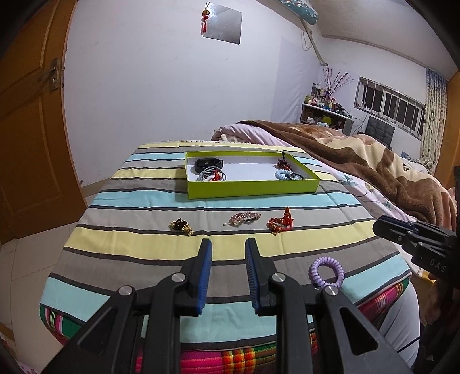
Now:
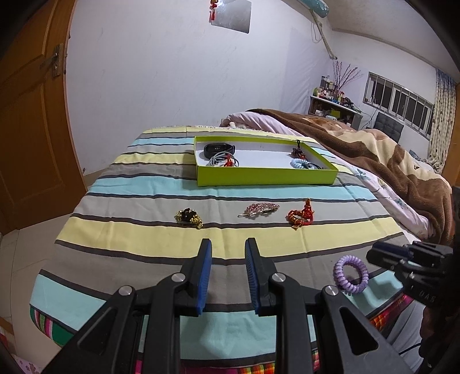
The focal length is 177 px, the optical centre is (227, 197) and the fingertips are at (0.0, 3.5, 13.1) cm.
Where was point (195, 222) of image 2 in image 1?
[186, 230]
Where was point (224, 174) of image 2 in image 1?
[212, 187]
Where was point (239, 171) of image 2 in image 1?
[226, 185]
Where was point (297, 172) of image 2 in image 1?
[280, 183]
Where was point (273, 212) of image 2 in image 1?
[255, 220]
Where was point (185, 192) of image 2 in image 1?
[177, 204]
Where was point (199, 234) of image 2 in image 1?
[190, 240]
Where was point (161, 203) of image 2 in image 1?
[156, 214]
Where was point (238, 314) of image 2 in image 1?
[222, 305]
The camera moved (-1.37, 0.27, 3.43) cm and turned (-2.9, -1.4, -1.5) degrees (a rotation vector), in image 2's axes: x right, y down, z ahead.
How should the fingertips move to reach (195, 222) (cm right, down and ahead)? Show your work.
Match in image 1: (186, 230)
Lens distortion: small
Corrected for the turn = (186, 230) rotated by (2.9, 1.4, 1.5) degrees = (190, 220)
Shift in x = 190 - 195 = -5 px, too small to triangulate
Depth ≈ 20.8 cm
Right of the camera = (x - centre x) × depth / focal length = (195 - 227) × 20.8 / 177 = -3.8 cm
Down from the camera = (y - centre y) × depth / focal length = (222 - 197) × 20.8 / 177 = 2.9 cm
Offset = (right, down, depth) - fingertips = (-3.8, 2.9, 20.8) - (0.0, 3.5, 13.1) = (-3.8, -0.6, 7.7) cm
Would closing now pinch that exact spot? no
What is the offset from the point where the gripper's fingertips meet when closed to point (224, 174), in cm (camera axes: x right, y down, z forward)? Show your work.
Match in image 1: (212, 187)
Lens distortion: small
Corrected for the turn = (212, 187) rotated by (2.9, 1.4, 1.5) degrees = (217, 178)
Shift in x = 217 - 224 = -7 px, too small to triangulate
Depth ≈ 26.2 cm
Right of the camera = (x - centre x) × depth / focal length = (224 - 227) × 26.2 / 177 = -0.4 cm
Down from the camera = (y - centre y) × depth / focal length = (174 - 197) × 26.2 / 177 = -3.4 cm
Offset = (right, down, depth) - fingertips = (-0.4, -3.4, 26.2) - (0.0, 3.5, 13.1) = (-0.4, -6.9, 13.1) cm
Would closing now pinch that exact spot? no
